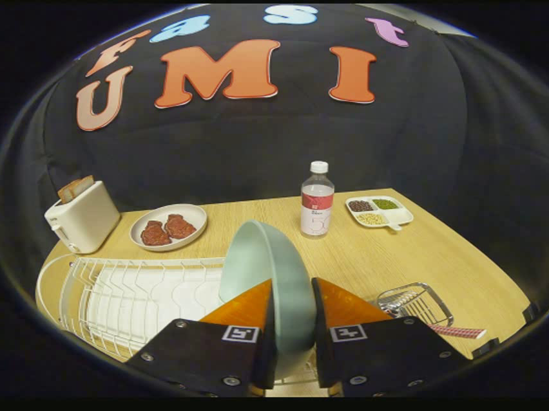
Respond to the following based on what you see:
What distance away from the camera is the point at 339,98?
500 millimetres

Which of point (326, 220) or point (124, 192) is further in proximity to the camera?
point (124, 192)

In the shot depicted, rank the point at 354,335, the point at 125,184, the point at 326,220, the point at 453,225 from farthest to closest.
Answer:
1. the point at 453,225
2. the point at 125,184
3. the point at 326,220
4. the point at 354,335

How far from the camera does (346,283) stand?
0.304 m

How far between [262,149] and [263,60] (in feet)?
0.955

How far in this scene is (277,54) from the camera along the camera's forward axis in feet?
1.359

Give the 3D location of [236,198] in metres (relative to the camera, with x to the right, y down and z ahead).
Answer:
(-0.117, -0.025, 0.633)

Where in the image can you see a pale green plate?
(263, 264)

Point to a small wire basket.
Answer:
(415, 303)

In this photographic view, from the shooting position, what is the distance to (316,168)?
0.372 metres

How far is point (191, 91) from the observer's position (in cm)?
44.6

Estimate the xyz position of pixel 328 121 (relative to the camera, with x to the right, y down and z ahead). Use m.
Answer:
(0.148, -0.271, 0.537)

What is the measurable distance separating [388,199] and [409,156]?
0.231 m

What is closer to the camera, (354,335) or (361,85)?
(354,335)

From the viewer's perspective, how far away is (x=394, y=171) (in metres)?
0.644

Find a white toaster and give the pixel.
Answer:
(82, 219)

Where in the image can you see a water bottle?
[317,200]

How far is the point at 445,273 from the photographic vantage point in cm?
28.7

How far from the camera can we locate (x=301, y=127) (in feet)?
1.767

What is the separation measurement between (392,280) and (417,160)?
56.5 cm

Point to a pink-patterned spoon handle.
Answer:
(460, 332)

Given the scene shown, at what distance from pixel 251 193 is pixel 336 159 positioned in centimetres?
28.2

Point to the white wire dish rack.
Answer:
(128, 297)
